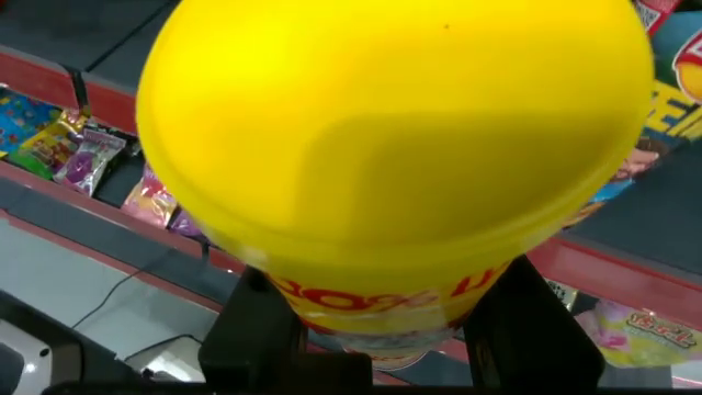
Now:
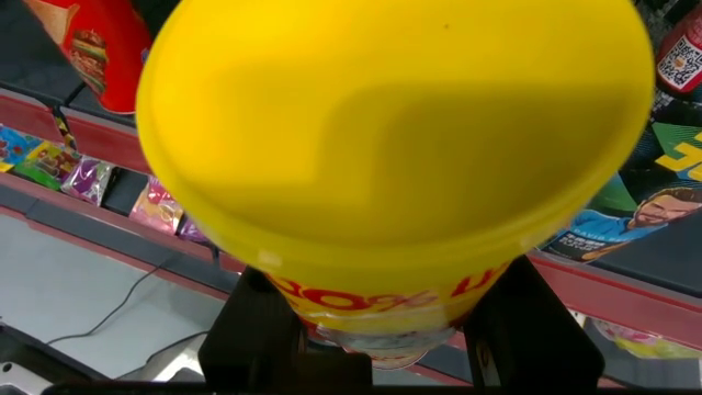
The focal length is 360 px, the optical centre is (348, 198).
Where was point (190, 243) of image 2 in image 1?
[180, 237]
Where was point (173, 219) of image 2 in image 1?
[165, 214]
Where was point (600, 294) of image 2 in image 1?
[577, 262]
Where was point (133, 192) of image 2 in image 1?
[127, 185]
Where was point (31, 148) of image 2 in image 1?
[27, 137]
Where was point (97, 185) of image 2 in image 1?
[90, 176]
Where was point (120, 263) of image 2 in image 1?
[101, 265]
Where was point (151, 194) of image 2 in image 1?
[146, 188]
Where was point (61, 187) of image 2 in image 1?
[54, 176]
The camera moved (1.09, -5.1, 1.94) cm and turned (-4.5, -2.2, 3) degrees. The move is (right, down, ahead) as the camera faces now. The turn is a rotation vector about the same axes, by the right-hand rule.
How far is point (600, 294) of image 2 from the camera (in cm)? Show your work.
In image 1: (577, 262)
Lens distortion: small
Without the rotation = (577, 262) rotated by (4.5, 2.2, -3) degrees = (597, 222)
Parallax in y = 222 - 294 = -72 px
Pixels from centre = 222 - 198 = 24 px
Depth = (focal length × move down - pixels from centre × move ahead) / parallax = (360 × (-5.1) - 24 × 1.94) / (-72) = (-1836 - 46.56) / (-72) = -1882.56 / (-72) = 26.1 cm
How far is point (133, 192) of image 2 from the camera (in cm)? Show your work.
In image 1: (127, 185)
Lens distortion: small
Without the rotation = (127, 185) rotated by (4.5, 2.2, -3) degrees = (144, 168)
Parallax in y = 168 - 192 = -24 px
Pixels from centre = 168 - 198 = -30 px
Depth = (focal length × move down - pixels from centre × move ahead) / parallax = (360 × (-5.1) - (-30) × 1.94) / (-24) = (-1836 - (-58.2)) / (-24) = -1777.8 / (-24) = 74.1 cm
